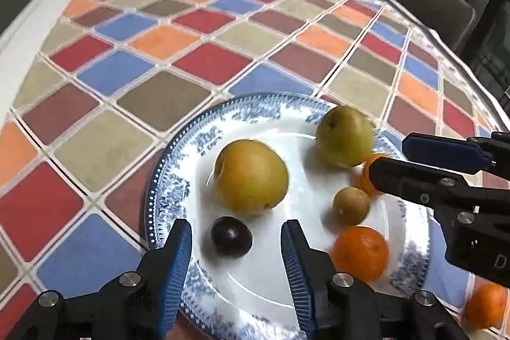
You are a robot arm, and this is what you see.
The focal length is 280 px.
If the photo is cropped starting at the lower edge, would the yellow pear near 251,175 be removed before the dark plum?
no

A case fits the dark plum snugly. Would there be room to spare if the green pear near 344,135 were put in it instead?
no

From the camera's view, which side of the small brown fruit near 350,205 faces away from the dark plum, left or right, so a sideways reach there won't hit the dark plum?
right

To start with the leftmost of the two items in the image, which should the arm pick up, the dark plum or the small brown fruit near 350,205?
the dark plum

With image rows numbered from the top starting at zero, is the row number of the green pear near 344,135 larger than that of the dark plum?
no

